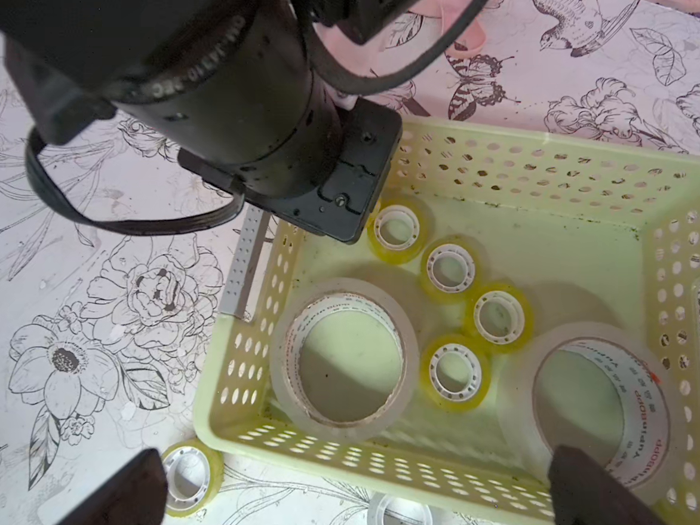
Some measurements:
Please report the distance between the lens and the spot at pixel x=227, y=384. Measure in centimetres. It's 23.9cm away.
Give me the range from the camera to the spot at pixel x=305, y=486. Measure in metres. The spot at pixel x=305, y=486 sits about 0.287m away.
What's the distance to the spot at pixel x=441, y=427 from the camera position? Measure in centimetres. It's about 28.9cm away.
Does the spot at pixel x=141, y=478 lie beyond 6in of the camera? No.
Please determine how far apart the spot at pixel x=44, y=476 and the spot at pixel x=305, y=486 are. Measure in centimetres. 18.8cm or so.
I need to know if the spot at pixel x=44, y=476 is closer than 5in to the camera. No.
